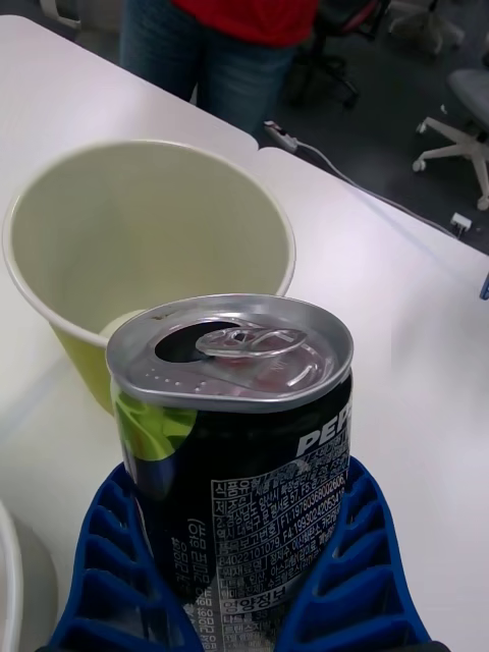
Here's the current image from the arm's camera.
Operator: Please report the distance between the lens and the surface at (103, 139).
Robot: About 67.0 cm.
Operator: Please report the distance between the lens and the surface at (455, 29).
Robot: About 326.7 cm.
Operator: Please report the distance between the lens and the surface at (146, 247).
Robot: About 42.1 cm.
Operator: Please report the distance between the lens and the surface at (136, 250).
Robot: About 42.0 cm.
